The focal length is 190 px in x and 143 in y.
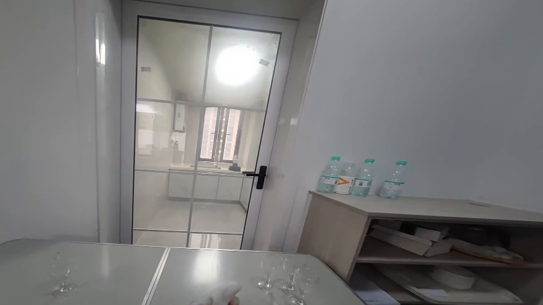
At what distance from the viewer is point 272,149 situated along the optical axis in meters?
1.10

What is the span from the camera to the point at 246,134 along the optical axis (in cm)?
360.0

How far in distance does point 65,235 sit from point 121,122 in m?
0.79

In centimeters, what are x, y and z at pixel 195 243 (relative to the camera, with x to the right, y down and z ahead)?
(-148.7, 250.1, 341.0)

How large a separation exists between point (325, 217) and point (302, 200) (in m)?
0.15

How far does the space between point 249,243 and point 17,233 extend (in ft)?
3.98

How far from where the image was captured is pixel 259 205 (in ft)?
3.62

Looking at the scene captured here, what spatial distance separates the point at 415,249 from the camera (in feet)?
2.77

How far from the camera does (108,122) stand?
2.670 ft

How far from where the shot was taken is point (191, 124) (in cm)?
303.9

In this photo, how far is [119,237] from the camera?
845 millimetres

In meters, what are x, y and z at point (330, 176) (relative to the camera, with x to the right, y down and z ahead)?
(0.250, 0.147, 0.948)

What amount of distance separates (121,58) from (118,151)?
56.3 centimetres

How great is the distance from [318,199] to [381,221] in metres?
0.36

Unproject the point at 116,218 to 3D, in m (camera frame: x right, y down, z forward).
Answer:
(-0.866, 0.486, 0.842)

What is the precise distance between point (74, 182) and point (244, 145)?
3073mm

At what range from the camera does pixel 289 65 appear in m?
1.06

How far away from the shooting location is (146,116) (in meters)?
2.70
